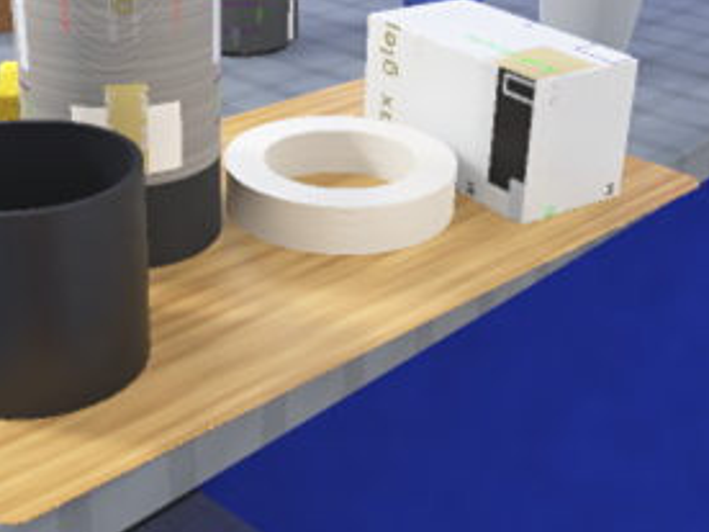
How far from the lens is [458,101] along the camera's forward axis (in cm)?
58.0

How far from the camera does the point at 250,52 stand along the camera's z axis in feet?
2.550

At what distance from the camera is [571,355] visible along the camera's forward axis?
1.226 m

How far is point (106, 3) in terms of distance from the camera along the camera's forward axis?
454 millimetres

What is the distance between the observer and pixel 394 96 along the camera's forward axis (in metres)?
0.622

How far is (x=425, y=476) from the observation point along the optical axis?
4.726 feet

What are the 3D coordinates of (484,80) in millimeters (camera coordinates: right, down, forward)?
(62, -89, 561)

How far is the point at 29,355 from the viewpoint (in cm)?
40.0

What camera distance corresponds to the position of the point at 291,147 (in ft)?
1.965

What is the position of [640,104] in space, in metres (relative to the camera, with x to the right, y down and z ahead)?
(0.178, -0.101, 0.730)

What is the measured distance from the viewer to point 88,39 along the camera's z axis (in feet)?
1.511
